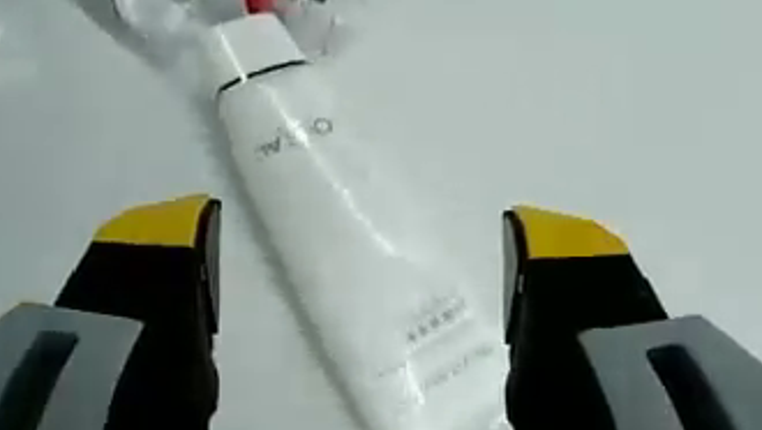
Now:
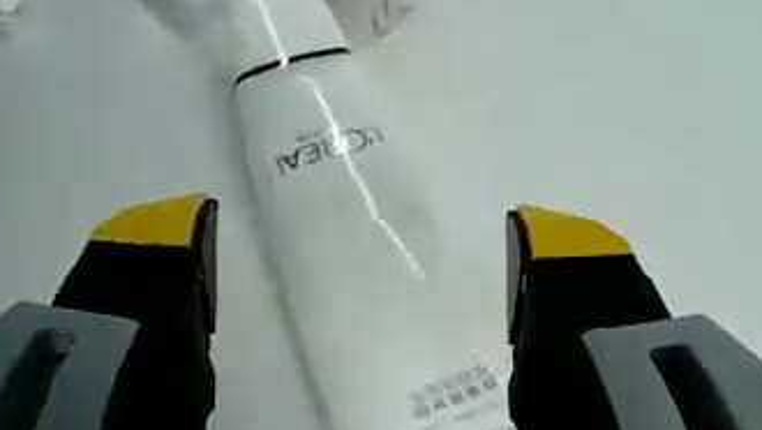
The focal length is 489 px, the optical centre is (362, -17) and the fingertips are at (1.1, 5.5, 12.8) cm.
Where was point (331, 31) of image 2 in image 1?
[288, 47]
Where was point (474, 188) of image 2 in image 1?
[437, 176]
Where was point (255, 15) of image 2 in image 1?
[219, 42]
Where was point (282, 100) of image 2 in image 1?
[265, 102]
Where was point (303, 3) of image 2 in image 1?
[262, 28]
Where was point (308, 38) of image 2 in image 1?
[270, 55]
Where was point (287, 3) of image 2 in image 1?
[247, 29]
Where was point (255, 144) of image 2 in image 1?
[240, 148]
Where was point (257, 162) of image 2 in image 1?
[244, 164]
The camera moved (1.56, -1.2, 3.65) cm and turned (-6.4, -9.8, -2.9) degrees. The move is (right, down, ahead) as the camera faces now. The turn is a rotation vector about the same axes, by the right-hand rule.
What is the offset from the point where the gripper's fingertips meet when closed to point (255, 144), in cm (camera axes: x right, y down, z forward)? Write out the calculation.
Same point in image 1: (240, 148)
Lens distortion: small
Without the rotation = (240, 148) rotated by (6.4, 9.8, 2.9) degrees = (322, 81)
Shift in x = 322 - 255 = 67 px
Pixels from centre = 322 - 362 = -40 px
Depth = (focal length * move right - pixels from centre * move ahead) / shift = (489 * 1.56 - (-40) * 3.65) / 67 = (762.84 - (-146)) / 67 = 908.84 / 67 = 13.6 cm
Right of the camera ~ -3.2 cm
Down from the camera ~ 4.8 cm
From the fingertips = (right, down, depth) - fingertips = (-3.2, 4.8, 13.6) - (1.1, 5.5, 12.8) = (-4.3, -0.7, 0.8) cm
If I closed now, would that point be between the fingertips? maybe
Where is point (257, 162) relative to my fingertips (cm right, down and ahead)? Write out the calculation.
Same point in image 1: (244, 164)
Lens distortion: large, but it has little effect on this depth
Without the rotation = (244, 164) rotated by (6.4, 9.8, 2.9) degrees = (325, 96)
Shift in x = 325 - 257 = 68 px
Pixels from centre = 325 - 362 = -37 px
Depth = (focal length * move right - pixels from centre * move ahead) / shift = (489 * 1.56 - (-37) * 3.65) / 68 = (762.84 - (-135.05)) / 68 = 897.89 / 68 = 13.2 cm
Right of the camera ~ -3.0 cm
Down from the camera ~ 5.2 cm
From the fingertips = (right, down, depth) - fingertips = (-3.0, 5.2, 13.2) - (1.1, 5.5, 12.8) = (-4.1, -0.3, 0.4) cm
If I closed now, would that point be between the fingertips? maybe
